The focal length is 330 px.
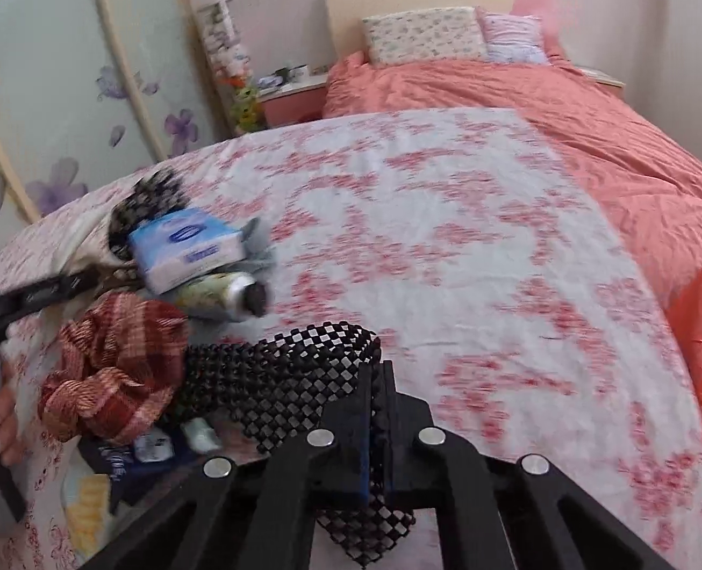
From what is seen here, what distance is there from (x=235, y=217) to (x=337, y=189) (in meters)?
0.082

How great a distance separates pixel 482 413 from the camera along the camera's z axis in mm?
116

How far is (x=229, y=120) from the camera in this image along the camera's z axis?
2.034 m

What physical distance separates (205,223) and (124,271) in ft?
0.214

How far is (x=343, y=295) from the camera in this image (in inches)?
6.72

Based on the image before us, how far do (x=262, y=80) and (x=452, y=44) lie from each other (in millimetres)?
1122

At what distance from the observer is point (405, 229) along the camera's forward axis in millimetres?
197

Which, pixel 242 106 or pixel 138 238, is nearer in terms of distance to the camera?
pixel 138 238

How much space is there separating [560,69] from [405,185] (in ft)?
6.498

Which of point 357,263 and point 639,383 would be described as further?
point 357,263

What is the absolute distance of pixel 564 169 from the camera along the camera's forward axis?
0.220m

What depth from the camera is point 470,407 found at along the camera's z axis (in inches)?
4.70

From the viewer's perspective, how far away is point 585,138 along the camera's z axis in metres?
0.766

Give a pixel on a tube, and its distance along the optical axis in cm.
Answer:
(224, 292), 14.5 cm

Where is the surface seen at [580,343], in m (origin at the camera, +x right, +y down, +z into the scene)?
(0.106, 0.027, 0.125)

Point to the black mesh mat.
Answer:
(292, 386)

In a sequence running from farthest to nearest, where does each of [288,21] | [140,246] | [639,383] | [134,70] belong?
[288,21]
[134,70]
[140,246]
[639,383]

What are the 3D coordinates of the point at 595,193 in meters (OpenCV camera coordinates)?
(0.538, -0.209, 0.568)

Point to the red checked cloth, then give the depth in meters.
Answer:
(114, 370), 0.105 meters

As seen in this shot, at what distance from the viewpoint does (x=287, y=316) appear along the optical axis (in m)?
0.168

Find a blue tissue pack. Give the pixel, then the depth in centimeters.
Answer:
(187, 249), 14.7 centimeters
